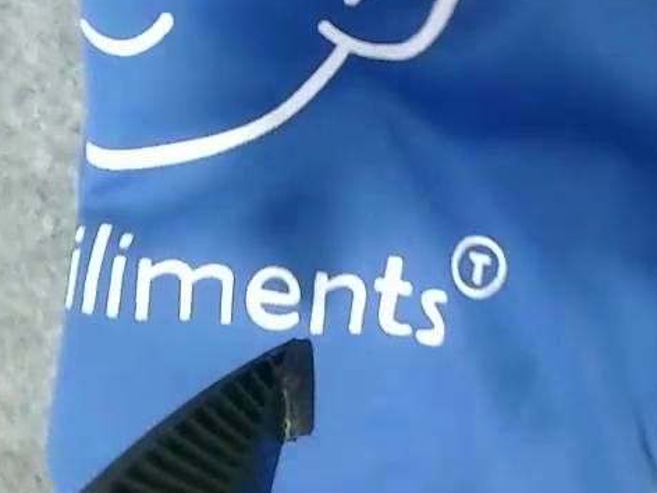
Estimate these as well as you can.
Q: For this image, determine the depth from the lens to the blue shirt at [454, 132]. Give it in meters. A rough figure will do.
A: 0.14 m or so.
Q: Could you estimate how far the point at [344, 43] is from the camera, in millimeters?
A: Roughly 143 mm from the viewpoint.
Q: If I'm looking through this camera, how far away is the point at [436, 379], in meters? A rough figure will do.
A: Its depth is about 0.16 m.
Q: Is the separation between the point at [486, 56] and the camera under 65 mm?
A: no
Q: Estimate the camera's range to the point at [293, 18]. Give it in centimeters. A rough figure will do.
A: Its depth is about 14 cm.
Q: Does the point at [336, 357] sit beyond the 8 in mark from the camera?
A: no
